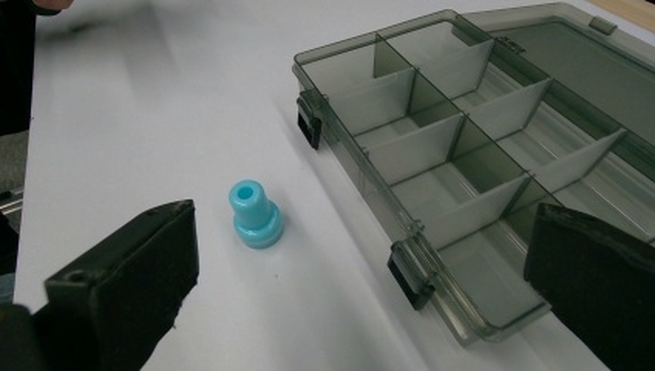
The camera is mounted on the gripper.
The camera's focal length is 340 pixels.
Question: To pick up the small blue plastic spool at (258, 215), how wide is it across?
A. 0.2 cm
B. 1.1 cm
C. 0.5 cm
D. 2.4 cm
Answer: D.

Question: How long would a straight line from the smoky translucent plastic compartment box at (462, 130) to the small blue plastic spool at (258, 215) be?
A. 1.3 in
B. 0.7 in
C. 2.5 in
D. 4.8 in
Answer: D.

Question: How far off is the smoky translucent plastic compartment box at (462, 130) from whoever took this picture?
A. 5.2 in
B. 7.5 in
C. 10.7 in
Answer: B.

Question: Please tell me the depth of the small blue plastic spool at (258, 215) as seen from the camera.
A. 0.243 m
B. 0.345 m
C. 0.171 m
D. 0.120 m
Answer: C.

